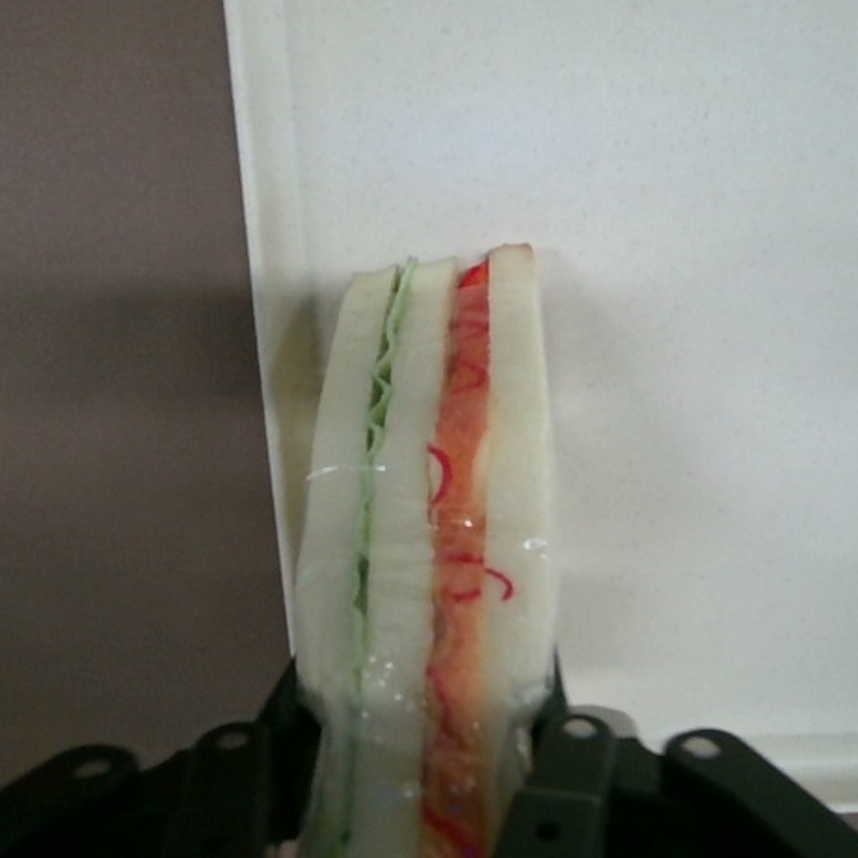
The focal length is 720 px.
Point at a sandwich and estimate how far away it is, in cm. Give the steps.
Pixel: (423, 585)
Edge pixels: (300, 553), (548, 553)
Size in pixels = 548 - 300 = 248 px
True size: about 4.6 cm
Distance = focal length * true size / size in pixels = 720 * 4.6 / 248 = 13.4 cm
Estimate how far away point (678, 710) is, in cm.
22.2
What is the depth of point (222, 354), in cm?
19.3
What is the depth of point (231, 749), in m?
0.109
